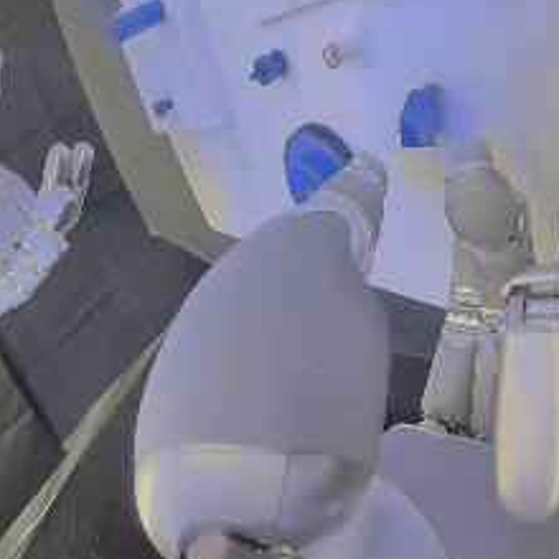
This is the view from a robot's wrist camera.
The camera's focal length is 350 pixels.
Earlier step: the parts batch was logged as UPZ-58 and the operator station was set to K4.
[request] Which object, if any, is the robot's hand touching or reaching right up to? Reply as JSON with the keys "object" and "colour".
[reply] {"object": "gear", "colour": "blue"}
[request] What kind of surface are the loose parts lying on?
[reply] A white tabletop
[request] Estimate the camera's range to the small blue peg at (x=423, y=118). Give it in mm. Just the number.
[reply] 121
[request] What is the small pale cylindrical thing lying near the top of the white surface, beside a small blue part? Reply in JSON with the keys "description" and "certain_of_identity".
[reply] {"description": "a small whitish cylindrical part", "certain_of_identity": false}
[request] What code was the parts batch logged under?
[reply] UPZ-58
